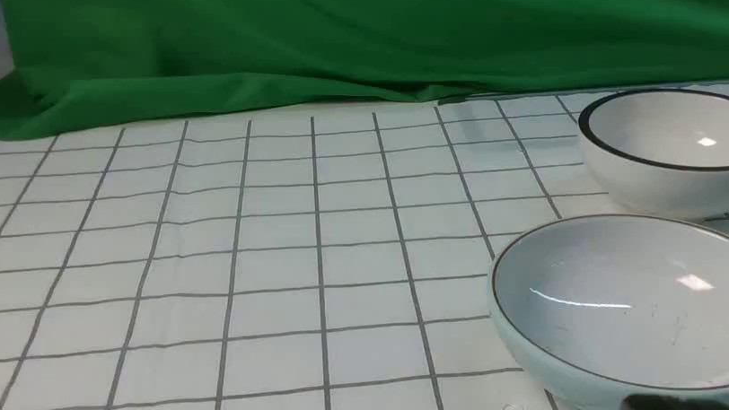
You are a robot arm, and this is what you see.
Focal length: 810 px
(1) the depth at the surface at (322, 319)?
Solution: 400mm
(2) Checking: how far is the surface at (719, 381) from my camera right now?
Solution: 347mm
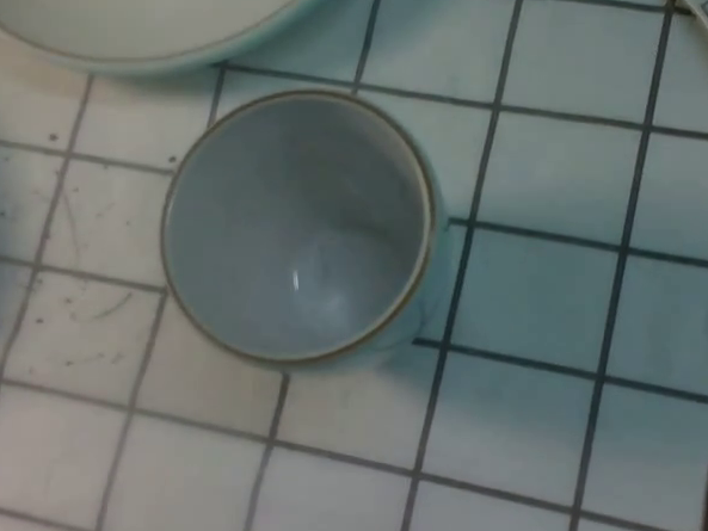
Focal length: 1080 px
(3) the depth at the surface at (37, 413)?
Solution: 363mm
(4) Checking: how far is the surface at (433, 38) from my camera right now?
Solution: 358mm
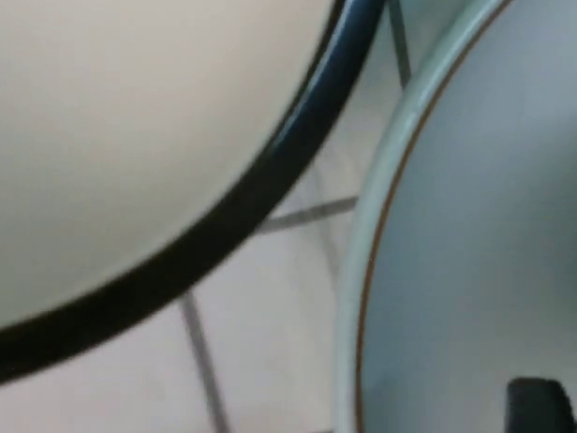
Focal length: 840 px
(5) the depth at the surface at (303, 307)?
Solution: 142mm
(6) Checking: how far is the surface at (510, 261) from my camera right now?
Solution: 144mm
